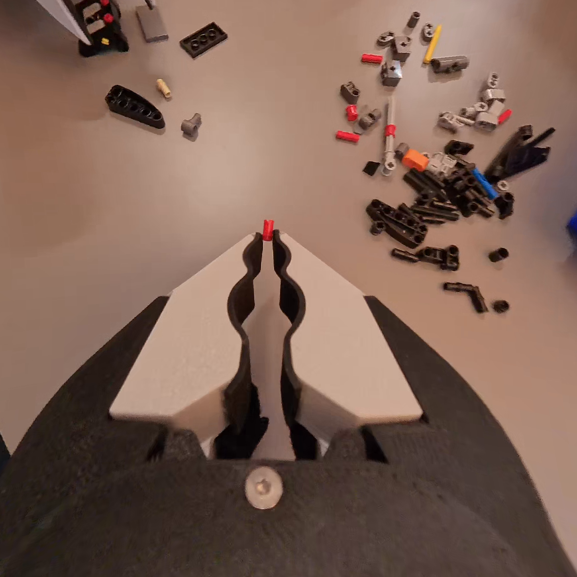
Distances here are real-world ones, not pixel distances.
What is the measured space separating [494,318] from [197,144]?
0.704ft

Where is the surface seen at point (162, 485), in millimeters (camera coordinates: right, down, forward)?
(-20, 30, 51)

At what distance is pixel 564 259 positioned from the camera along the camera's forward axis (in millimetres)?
219

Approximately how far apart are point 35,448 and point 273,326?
5.20 inches

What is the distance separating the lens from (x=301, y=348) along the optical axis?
80 mm

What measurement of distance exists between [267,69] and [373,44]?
0.287 ft

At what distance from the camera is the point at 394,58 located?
0.24 m

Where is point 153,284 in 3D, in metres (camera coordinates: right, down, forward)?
(-0.078, -0.003, 0.179)

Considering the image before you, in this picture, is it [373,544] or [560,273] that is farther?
[560,273]

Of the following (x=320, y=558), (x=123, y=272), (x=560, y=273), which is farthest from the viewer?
(x=560, y=273)

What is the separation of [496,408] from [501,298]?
0.06m

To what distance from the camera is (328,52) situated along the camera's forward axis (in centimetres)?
23.1

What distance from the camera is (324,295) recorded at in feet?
0.32

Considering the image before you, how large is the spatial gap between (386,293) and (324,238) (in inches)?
1.96

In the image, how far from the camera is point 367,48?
23.7cm

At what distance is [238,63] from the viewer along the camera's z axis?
0.22 meters

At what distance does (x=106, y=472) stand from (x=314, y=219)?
0.17 meters

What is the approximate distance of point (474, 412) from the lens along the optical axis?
2.73 inches

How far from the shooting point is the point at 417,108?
23.1cm

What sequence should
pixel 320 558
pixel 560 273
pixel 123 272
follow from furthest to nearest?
1. pixel 560 273
2. pixel 123 272
3. pixel 320 558

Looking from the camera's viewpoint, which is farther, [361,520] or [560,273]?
[560,273]

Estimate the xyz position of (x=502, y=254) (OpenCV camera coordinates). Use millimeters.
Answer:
(132, -23, 207)
